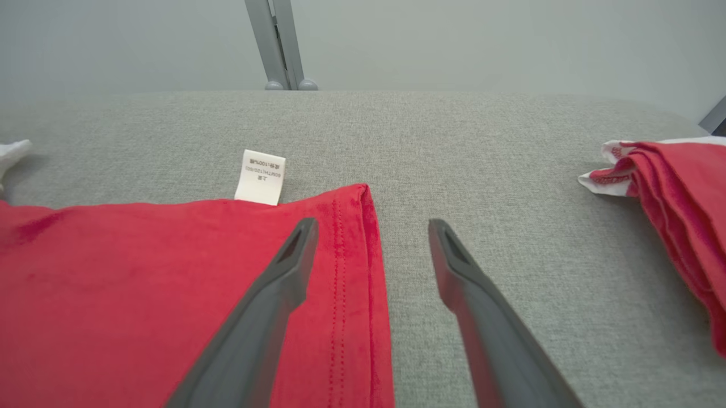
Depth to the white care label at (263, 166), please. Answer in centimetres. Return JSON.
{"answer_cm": 17.2}
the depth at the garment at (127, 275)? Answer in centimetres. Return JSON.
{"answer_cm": 14.3}
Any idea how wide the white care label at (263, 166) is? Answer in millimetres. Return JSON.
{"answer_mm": 26}
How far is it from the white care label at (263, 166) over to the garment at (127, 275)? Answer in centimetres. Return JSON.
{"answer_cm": 9.2}
